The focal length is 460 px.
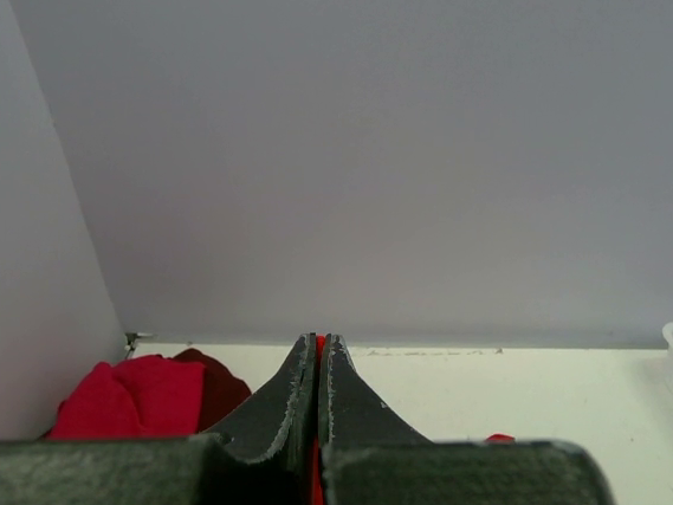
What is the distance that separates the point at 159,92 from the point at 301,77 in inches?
7.24

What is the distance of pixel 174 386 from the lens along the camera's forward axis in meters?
0.638

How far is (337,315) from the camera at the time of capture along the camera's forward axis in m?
0.818

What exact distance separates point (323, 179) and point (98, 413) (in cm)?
42.8

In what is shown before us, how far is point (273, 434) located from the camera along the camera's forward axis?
0.074m

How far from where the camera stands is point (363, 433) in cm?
7.4

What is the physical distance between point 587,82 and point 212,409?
0.664 metres

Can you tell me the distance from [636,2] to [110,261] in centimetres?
81.1

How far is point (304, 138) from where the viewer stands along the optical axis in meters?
0.631

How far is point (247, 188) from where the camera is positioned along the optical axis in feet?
2.214

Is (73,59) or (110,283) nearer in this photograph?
(73,59)

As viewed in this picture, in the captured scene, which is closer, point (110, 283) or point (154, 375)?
point (154, 375)

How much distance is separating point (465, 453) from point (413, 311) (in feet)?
2.600

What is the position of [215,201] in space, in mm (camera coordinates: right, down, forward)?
(-178, -75, 689)

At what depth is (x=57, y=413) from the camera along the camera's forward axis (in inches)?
23.63

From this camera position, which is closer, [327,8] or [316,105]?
[327,8]

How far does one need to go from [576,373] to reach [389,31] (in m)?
0.643

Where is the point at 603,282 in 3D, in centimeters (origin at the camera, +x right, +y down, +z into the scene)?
(45.6, 5.0, 76.7)

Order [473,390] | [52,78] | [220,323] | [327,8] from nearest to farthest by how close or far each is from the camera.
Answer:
[327,8], [52,78], [473,390], [220,323]

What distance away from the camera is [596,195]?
67.2cm

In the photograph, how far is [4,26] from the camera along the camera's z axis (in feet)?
1.747

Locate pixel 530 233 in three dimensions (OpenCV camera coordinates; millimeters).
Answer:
(304, -30, 713)

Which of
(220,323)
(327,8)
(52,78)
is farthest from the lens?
(220,323)
